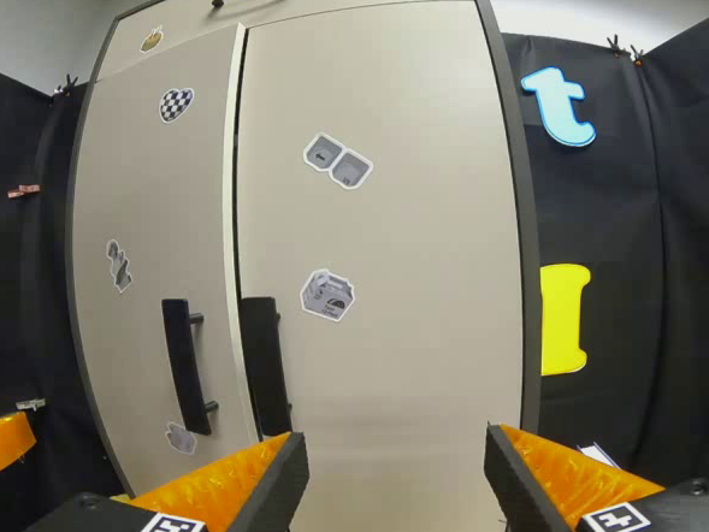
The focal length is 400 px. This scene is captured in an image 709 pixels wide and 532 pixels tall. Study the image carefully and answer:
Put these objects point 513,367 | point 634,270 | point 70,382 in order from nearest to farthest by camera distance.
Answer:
point 513,367 < point 70,382 < point 634,270

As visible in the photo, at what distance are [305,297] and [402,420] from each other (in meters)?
0.146

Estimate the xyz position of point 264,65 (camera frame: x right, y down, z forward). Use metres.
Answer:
(-0.093, -0.223, 0.326)

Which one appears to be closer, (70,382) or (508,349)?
(508,349)

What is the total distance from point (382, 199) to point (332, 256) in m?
0.066

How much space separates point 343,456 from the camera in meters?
0.315

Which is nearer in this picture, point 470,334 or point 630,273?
point 470,334

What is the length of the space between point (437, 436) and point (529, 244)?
7.93 inches

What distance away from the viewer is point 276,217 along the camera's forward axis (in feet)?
1.048

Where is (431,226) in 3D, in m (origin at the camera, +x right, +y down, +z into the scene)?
(0.061, -0.035, 0.299)

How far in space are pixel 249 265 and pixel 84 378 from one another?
286 mm

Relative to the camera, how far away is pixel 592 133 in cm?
83.5

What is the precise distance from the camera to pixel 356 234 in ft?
1.012

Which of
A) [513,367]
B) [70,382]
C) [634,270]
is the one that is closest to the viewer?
[513,367]

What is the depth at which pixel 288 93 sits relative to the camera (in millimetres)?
319

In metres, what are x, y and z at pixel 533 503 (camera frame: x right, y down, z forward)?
(0.047, 0.074, 0.078)

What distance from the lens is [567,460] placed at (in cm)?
9.5

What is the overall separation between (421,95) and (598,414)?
1027mm

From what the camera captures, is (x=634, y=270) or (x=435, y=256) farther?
(x=634, y=270)

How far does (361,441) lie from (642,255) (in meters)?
0.922

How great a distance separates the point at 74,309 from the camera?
362mm

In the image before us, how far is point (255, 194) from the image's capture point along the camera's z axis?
323mm

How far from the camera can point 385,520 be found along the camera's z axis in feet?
1.032
